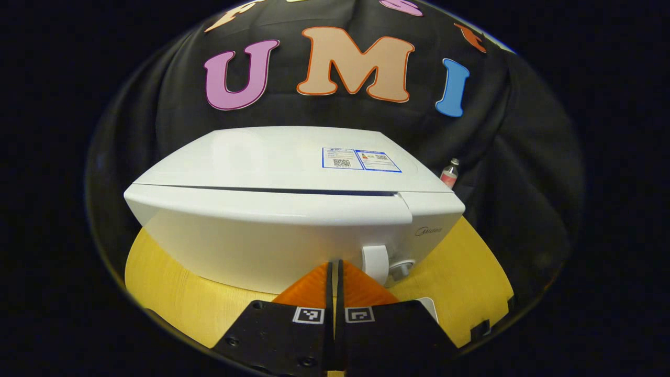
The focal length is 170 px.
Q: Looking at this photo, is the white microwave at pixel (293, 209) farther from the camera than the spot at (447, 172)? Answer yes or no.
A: No
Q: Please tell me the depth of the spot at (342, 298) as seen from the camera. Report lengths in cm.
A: I'd estimate 8.0 cm.
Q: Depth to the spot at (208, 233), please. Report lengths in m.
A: Approximately 0.110 m.
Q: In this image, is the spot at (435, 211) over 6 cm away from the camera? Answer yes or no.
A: Yes
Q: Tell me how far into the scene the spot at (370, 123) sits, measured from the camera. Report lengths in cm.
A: Approximately 47.5 cm.
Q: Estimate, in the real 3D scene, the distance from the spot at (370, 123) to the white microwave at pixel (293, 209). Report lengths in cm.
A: 46.8 cm
